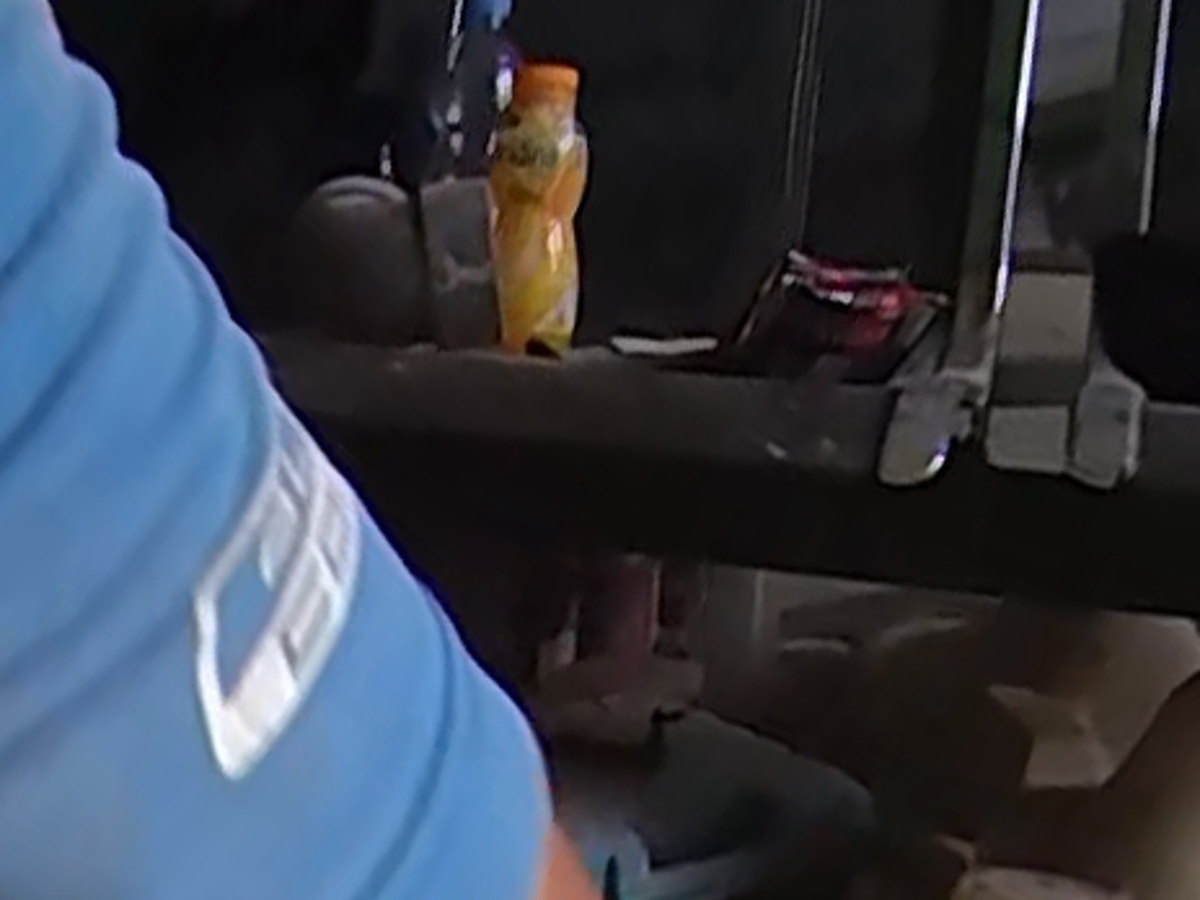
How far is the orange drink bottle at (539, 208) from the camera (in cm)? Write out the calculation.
Endpoints: (546, 63), (526, 352)
Physical size ≈ 18.6 cm
Size in the image = √((546 − 526)² + (352 − 63)²) = 290 px
Focal length ≈ 1690 px
Distance = focal length × physical size / size in the image = 1690 × 18.6 / 290 = 108.4 cm
